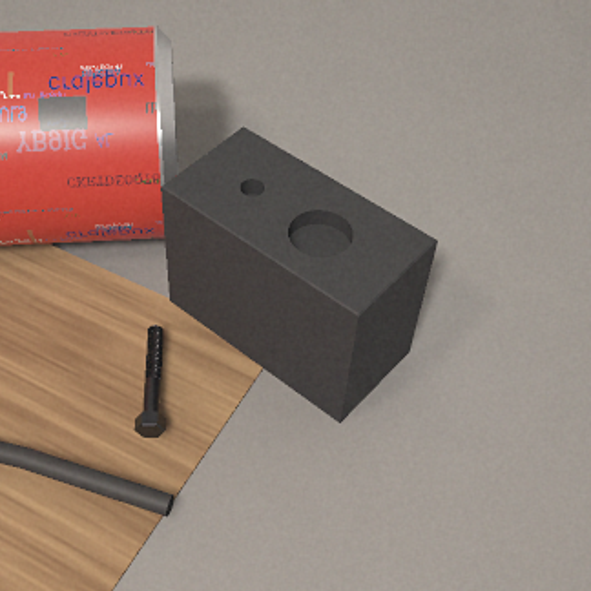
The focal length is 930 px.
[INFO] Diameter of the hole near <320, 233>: 17 millimeters
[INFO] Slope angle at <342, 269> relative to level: 0 degrees
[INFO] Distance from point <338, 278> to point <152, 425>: 68 millimeters
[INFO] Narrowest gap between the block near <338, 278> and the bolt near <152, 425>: 12 millimeters
